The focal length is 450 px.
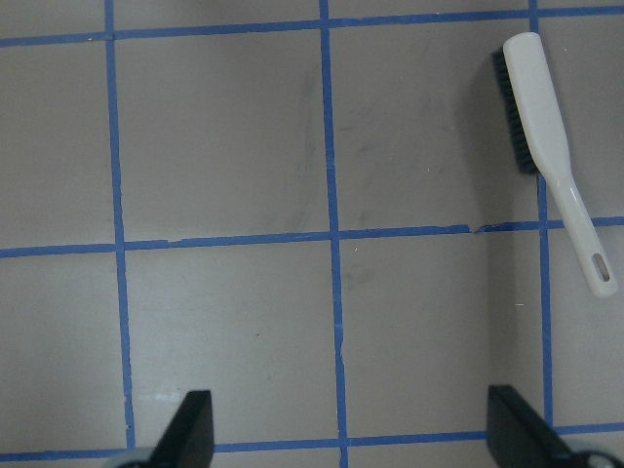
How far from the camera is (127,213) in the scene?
0.513m

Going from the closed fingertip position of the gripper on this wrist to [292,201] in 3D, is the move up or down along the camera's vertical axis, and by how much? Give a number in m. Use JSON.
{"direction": "up", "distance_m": 0.094}

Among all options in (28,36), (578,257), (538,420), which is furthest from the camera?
(28,36)

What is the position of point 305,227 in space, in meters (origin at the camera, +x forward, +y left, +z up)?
(0.515, 0.014, 0.004)

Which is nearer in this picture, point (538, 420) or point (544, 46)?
point (538, 420)

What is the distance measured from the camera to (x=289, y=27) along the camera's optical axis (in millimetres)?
507

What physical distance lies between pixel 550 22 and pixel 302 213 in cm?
35.3

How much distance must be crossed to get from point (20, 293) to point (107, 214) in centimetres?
13.7

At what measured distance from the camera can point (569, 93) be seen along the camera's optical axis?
50.9 cm

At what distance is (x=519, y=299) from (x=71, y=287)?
1.685 feet

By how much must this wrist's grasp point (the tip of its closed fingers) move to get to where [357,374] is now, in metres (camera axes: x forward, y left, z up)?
(0.360, -0.035, -0.106)

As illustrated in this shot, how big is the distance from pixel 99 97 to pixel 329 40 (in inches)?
10.49

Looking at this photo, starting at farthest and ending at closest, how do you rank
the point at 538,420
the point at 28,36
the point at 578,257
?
the point at 28,36, the point at 578,257, the point at 538,420

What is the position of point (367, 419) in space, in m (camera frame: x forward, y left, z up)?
(0.521, -0.057, -0.219)

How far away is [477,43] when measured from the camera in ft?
1.667

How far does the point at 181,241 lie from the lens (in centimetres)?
51.5

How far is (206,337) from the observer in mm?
519

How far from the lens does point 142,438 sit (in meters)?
0.523

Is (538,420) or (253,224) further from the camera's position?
(253,224)

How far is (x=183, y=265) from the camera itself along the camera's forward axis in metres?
0.516

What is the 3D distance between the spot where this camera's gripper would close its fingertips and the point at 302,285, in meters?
0.358

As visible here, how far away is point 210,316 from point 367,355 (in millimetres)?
186

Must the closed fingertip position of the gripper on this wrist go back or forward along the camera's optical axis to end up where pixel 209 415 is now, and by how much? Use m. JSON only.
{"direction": "back", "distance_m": 0.019}

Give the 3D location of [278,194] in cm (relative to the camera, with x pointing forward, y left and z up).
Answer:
(51.3, 4.5, 4.2)

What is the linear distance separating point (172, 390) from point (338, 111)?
37.3 centimetres

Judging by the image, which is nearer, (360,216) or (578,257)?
(578,257)

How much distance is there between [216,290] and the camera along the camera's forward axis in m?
0.517
